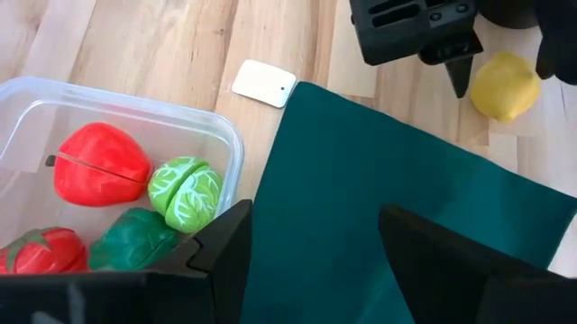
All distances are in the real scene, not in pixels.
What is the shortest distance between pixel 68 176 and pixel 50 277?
0.19 meters

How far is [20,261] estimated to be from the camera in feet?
0.57

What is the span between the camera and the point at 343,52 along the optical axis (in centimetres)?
26.6

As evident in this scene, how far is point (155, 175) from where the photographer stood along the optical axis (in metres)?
0.20

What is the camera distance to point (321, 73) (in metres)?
0.26

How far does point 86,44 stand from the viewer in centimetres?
27.3

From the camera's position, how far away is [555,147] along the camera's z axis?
242mm

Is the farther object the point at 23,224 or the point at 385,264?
the point at 23,224

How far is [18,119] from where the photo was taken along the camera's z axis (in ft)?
0.64

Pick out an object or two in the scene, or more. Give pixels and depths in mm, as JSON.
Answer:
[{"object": "tomato", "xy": [41, 250], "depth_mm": 181}, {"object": "lemon", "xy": [505, 85], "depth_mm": 219}, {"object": "small white block", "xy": [264, 83], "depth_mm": 259}, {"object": "dark teal cloth", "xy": [388, 180], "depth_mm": 231}]

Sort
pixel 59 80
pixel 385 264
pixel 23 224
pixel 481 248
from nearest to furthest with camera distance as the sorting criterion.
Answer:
pixel 481 248 < pixel 385 264 < pixel 23 224 < pixel 59 80

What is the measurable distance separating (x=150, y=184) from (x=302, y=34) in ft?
0.61

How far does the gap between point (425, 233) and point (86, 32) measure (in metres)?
0.33

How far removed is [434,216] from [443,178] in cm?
3.1

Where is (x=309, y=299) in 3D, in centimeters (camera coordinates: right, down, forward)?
(1.7, 9.6, 21.0)

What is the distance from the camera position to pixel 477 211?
22.2 cm

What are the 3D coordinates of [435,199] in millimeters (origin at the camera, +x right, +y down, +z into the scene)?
(114, 26, 224)

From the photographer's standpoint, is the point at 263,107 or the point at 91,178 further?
the point at 263,107
